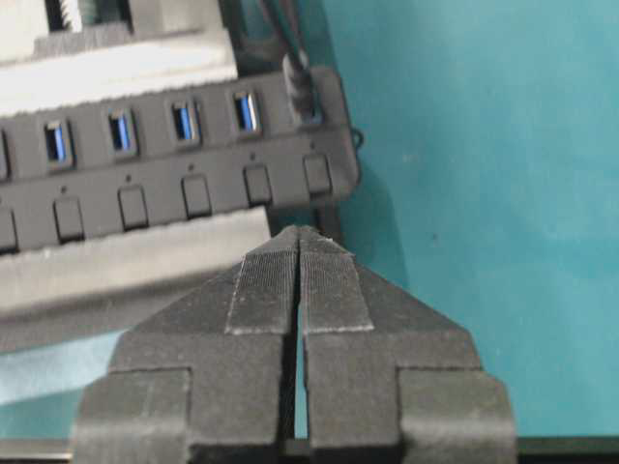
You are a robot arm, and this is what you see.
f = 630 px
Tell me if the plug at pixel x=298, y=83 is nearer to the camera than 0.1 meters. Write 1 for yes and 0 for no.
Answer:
0
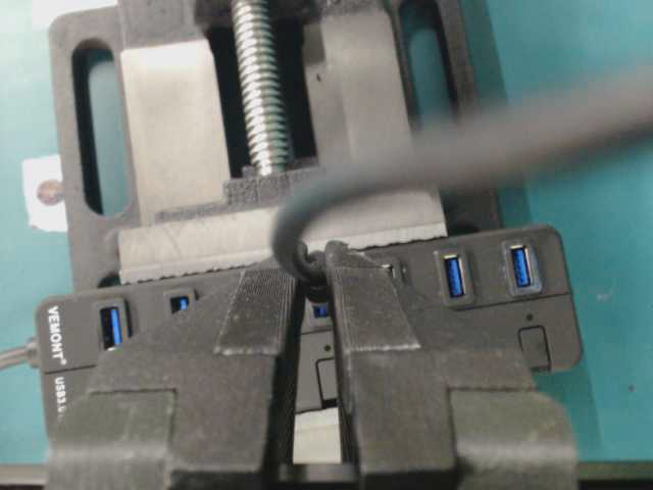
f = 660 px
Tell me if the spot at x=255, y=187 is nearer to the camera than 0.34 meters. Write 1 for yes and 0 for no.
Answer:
1
